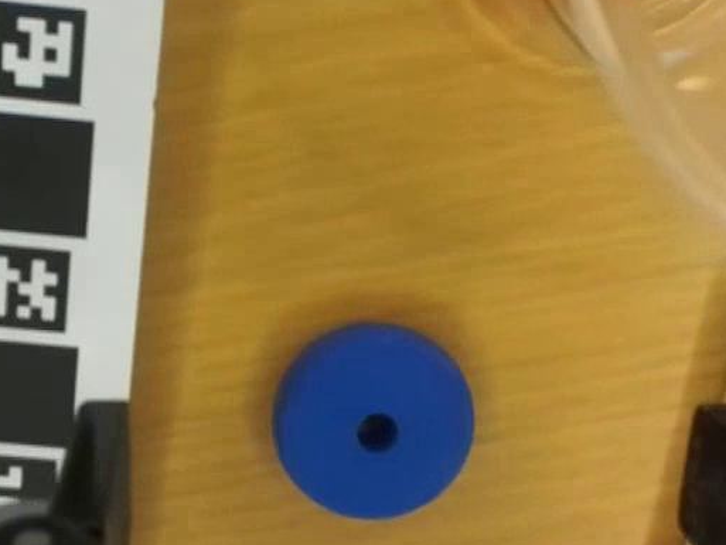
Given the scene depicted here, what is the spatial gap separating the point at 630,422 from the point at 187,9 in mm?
118

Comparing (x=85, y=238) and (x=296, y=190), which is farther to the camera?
(x=296, y=190)

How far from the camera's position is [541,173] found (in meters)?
0.20

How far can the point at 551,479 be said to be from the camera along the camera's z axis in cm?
21.6

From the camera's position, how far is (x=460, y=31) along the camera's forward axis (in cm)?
19.2

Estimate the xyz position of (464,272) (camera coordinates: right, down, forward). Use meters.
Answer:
(0.019, 0.000, 0.203)

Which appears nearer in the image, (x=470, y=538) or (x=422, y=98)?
(x=422, y=98)

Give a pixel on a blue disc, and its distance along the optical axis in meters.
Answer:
(375, 419), 0.201 meters

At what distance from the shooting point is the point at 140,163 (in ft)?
0.56

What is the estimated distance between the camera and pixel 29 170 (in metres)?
0.17

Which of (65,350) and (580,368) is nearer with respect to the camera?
(65,350)

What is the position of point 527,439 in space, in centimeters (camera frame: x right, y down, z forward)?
(3.2, 3.3, 21.3)

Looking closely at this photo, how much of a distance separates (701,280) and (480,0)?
69 millimetres

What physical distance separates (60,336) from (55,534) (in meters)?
0.07

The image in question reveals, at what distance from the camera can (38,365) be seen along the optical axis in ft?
0.58

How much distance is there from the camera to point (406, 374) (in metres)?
0.20

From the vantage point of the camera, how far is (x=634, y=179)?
0.20 meters

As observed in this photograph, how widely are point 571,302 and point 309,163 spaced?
5.8cm
